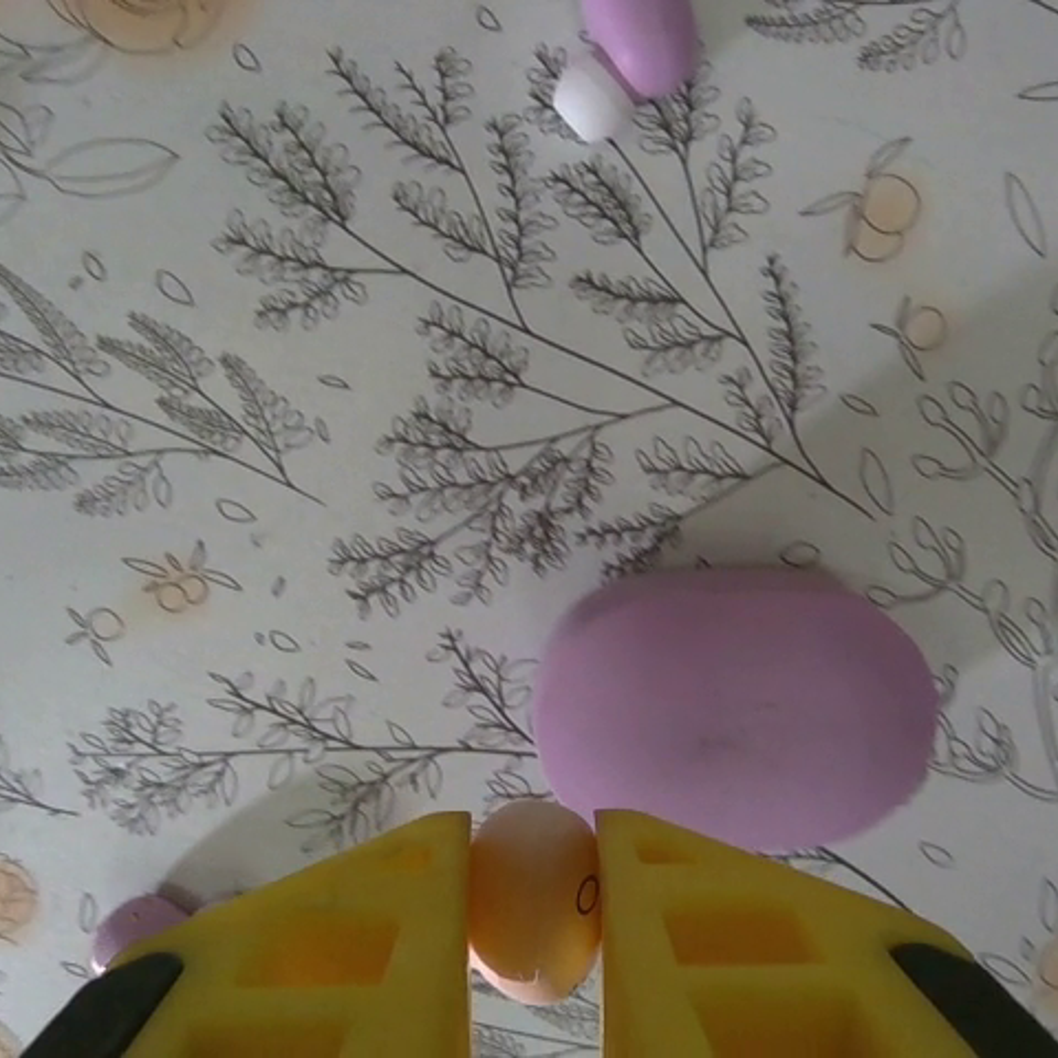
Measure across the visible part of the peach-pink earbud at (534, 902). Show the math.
Actual span ≈ 2.1 cm
Endpoints: (534, 801), (534, 1003)
Span in pixels = 1003 − 801 = 202 px
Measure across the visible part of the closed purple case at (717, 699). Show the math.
Actual span ≈ 5.7 cm
Endpoints: (540, 668), (933, 737)
Span in pixels = √((933 − 540)² + (737 − 668)²) = 399 px
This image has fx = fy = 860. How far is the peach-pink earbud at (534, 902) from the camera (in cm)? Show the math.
Distance from the camera = focal length × actual span ÷ span in pixels = 860 × 2.1 ÷ 202 = 8.9 cm
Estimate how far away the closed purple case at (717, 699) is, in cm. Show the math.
Distance from the camera = focal length × actual span ÷ span in pixels = 860 × 5.7 ÷ 399 = 12.3 cm
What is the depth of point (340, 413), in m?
0.141
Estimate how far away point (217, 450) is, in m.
0.142
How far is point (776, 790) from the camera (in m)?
0.124
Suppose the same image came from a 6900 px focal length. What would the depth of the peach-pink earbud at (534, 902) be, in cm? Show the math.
Distance from the camera = focal length × actual span ÷ span in pixels = 6900 × 2.1 ÷ 202 = 71.7 cm
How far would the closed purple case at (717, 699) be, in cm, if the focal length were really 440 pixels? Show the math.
Distance from the camera = focal length × actual span ÷ span in pixels = 440 × 5.7 ÷ 399 = 6.3 cm
